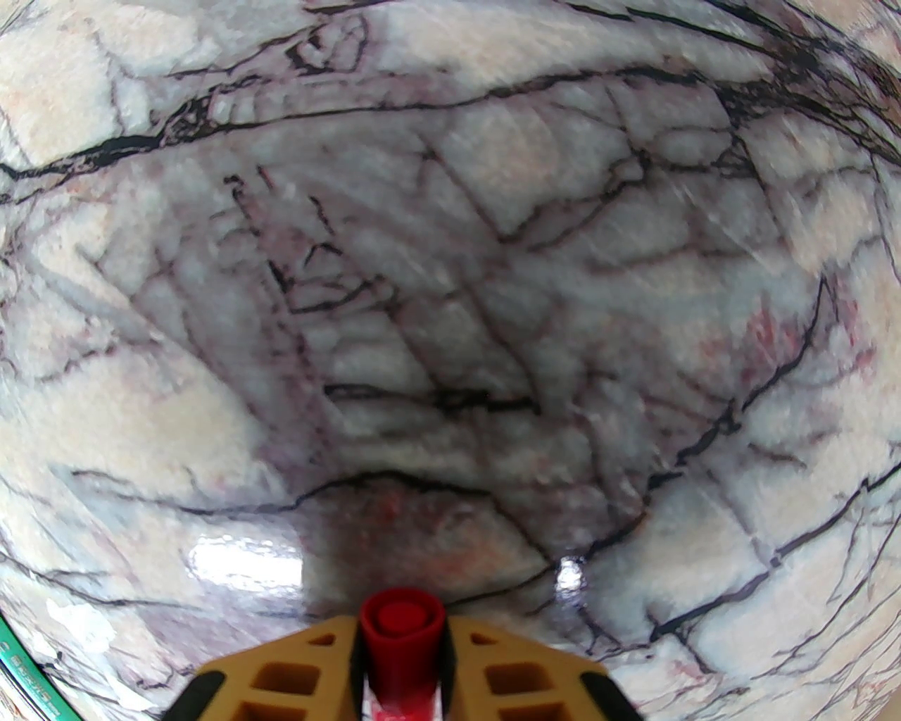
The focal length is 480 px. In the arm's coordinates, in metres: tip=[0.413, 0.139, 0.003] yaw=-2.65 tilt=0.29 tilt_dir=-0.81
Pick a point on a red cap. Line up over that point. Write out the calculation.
Red cap: pixel (402, 615)
Spot straight below the gripper: (417, 600)
Gap right in the image ≈ -0.003 m
Gap up in the image ≈ 0.001 m
Image right, in the arm's axes = (cos(yaw), sin(yaw)) = (cos(-2.65), sin(-2.65)) = (-0.882, -0.472)
Image up, in the arm's axes = (-sin(yaw), cos(yaw)) = (0.472, -0.882)
Move = gap right × image right + gap up × image up = -0.003 × (-0.882, -0.472) + 0.001 × (0.472, -0.882) = (0.003, 0.001) m
Goal = tip + move = (0.413, 0.139) + (0.003, 0.001) = (0.416, 0.140) m
Distance to move = √(0.003² + 0.001²) = 0.003 m
Already lined up (within 0.02 m)? 0.003 < 0.02, so yes
